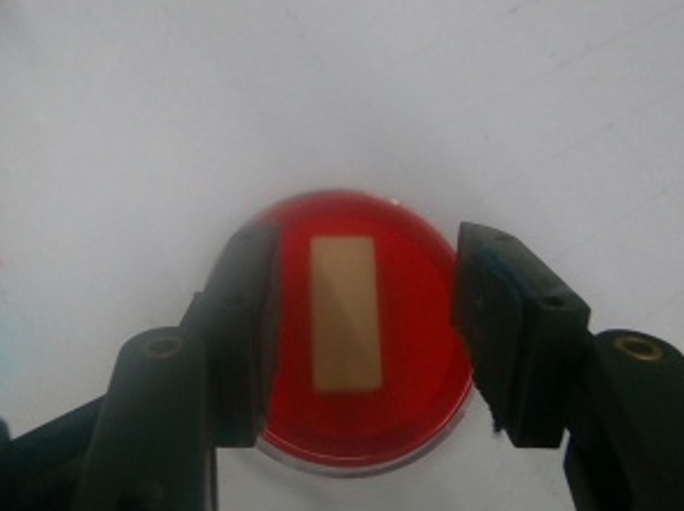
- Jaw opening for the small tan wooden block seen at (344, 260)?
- 0.018 m
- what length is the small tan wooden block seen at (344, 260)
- 0.044 m
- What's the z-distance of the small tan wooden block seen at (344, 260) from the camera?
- 0.145 m
